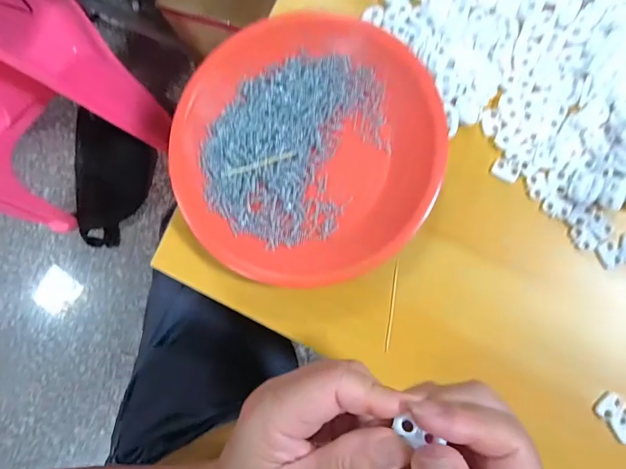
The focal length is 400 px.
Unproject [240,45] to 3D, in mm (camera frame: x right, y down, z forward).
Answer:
(-55, -142, 307)

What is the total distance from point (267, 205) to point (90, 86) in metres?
0.474

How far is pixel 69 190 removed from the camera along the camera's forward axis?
0.929m

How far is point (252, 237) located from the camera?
0.988 ft

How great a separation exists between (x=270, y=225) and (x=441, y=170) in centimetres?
12.8

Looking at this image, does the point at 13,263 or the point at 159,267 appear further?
the point at 13,263

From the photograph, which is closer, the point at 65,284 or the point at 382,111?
the point at 382,111

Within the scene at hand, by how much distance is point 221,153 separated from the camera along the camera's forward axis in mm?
309

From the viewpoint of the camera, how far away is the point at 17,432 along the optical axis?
2.944 ft

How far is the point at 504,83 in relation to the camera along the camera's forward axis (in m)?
0.303

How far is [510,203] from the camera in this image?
0.299 m

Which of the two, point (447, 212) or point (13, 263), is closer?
point (447, 212)

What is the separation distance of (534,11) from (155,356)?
42.6 centimetres

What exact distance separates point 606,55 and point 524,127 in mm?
68

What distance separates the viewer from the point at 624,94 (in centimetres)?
28.9

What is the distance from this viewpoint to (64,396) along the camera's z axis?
0.879m

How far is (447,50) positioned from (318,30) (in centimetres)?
9.5

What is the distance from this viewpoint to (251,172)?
30.8 cm

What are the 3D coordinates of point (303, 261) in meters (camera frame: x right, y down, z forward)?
(-0.008, 0.020, 0.299)

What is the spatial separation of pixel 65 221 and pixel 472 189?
0.865 metres

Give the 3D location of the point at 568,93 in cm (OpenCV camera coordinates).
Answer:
(17.9, -9.8, 29.7)
